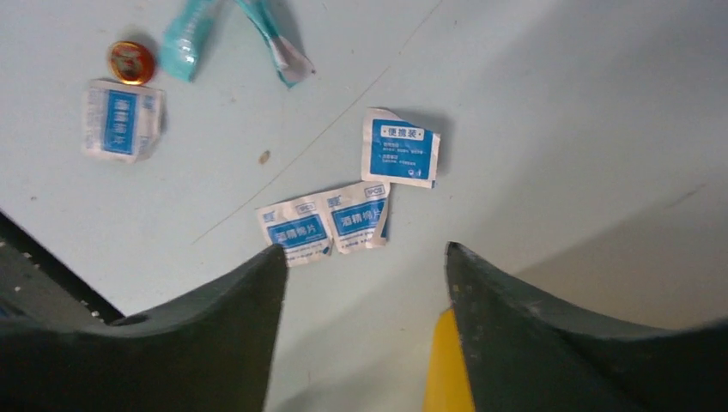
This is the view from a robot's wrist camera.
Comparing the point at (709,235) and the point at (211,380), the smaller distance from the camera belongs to the point at (211,380).
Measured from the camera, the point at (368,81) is 0.23 metres away.
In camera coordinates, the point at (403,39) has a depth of 0.22 metres.
